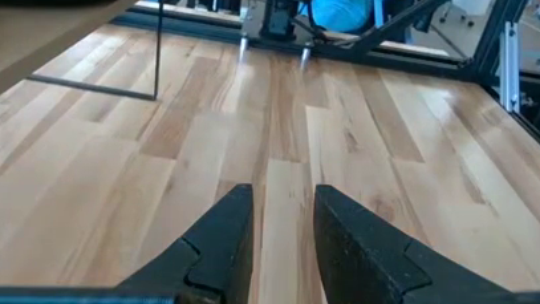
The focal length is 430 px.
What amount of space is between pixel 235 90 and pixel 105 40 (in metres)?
0.24

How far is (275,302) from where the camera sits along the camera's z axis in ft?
0.96

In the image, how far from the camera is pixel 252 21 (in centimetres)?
76.4

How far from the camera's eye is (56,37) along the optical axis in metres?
0.24

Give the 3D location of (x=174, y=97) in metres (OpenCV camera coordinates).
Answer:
(-0.119, -0.068, 0.527)

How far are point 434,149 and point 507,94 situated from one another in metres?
0.26

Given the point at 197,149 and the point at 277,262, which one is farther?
the point at 197,149

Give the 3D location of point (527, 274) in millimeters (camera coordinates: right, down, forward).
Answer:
(206, 98, 358)

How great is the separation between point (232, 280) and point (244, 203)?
3.0cm

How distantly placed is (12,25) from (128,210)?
0.530 feet

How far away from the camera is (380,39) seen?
733 mm

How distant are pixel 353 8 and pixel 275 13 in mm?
1401

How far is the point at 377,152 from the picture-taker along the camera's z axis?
0.49 m

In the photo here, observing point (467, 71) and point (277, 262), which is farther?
point (467, 71)

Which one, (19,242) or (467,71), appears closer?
(19,242)

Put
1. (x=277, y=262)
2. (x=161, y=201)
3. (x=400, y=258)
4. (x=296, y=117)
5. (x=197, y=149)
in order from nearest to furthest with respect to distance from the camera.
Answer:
(x=400, y=258)
(x=277, y=262)
(x=161, y=201)
(x=197, y=149)
(x=296, y=117)

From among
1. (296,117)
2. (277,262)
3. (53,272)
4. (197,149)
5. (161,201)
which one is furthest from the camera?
(296,117)

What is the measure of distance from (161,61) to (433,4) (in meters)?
0.45

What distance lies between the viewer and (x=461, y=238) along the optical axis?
1.257ft

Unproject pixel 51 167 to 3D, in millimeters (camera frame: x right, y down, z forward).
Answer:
(-193, 14, 370)

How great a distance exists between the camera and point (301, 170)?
1.421 ft

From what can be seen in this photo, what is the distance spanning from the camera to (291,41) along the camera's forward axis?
732 mm

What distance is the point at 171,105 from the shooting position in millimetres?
508
